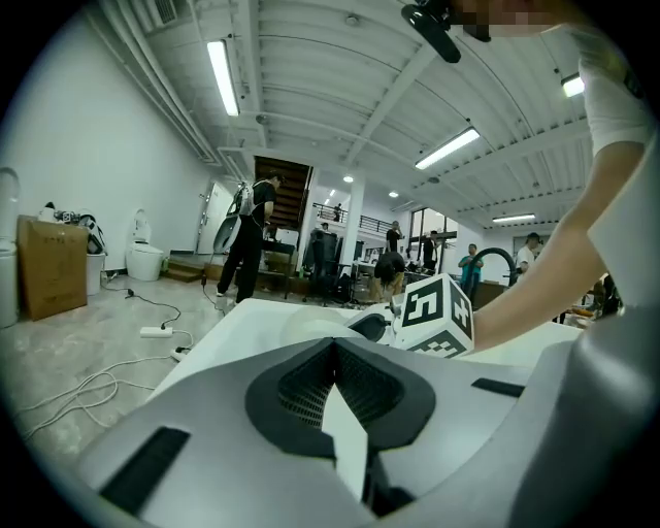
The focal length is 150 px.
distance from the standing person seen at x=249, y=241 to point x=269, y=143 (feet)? About 7.4ft.
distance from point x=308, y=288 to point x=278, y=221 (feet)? About 8.1ft.
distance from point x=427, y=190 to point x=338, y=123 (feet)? About 8.4ft.
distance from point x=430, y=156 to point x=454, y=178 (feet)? About 3.1ft.
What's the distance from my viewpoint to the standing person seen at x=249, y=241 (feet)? 4.9ft or so.
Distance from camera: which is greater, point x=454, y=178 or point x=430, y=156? I think point x=454, y=178.
